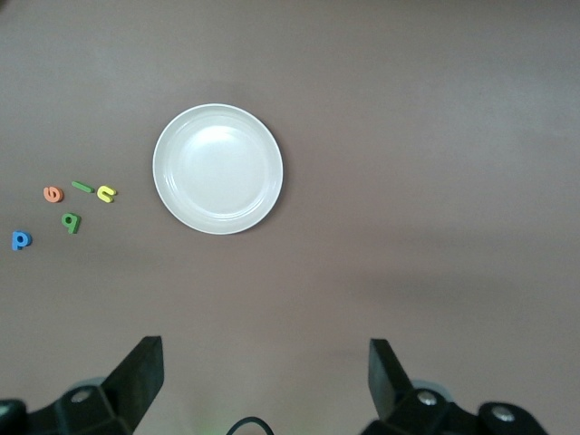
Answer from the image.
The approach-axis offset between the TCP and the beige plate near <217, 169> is 15.9 inches.
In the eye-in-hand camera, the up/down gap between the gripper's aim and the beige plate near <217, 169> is 3.6 inches up.
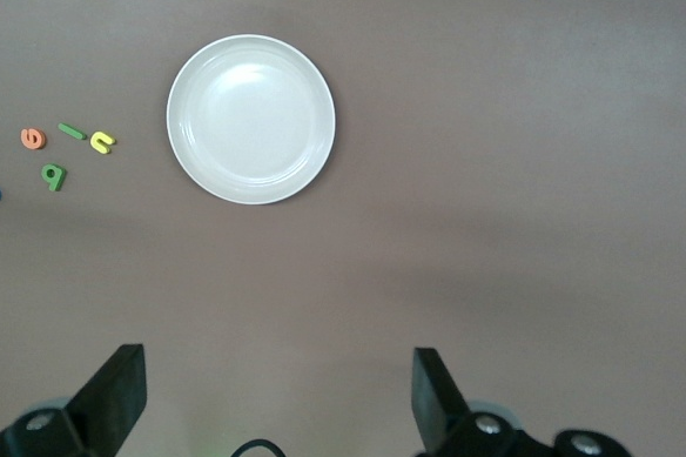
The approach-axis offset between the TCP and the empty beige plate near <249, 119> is 16.0 inches.
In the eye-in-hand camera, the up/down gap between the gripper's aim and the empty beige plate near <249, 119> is 4.0 inches up.
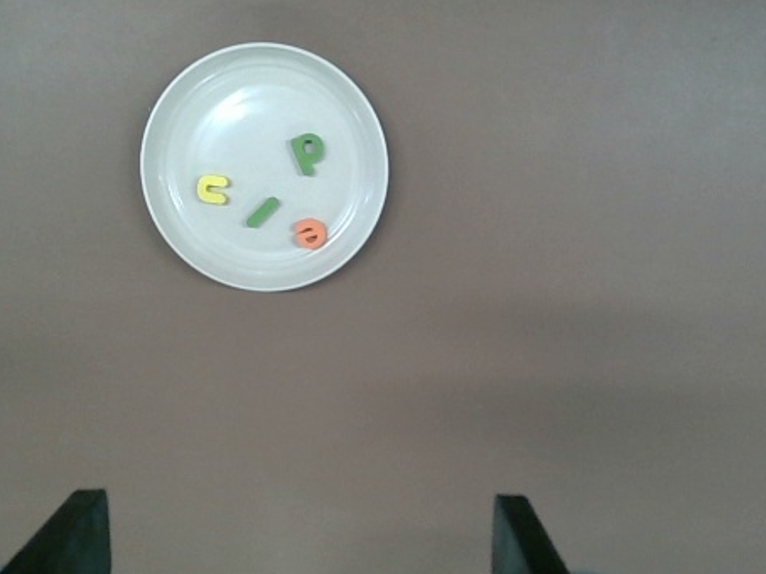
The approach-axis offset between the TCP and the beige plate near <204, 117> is 15.4 inches.
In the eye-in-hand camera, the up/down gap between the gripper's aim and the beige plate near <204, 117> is 5.6 inches up.
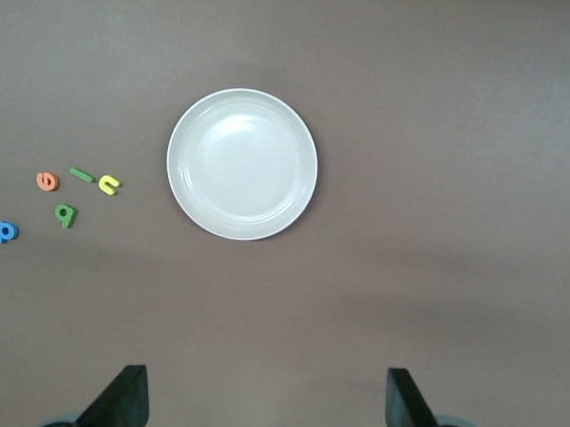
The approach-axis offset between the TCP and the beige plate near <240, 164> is 16.0 inches.
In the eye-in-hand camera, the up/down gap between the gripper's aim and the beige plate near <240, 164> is 4.0 inches up.
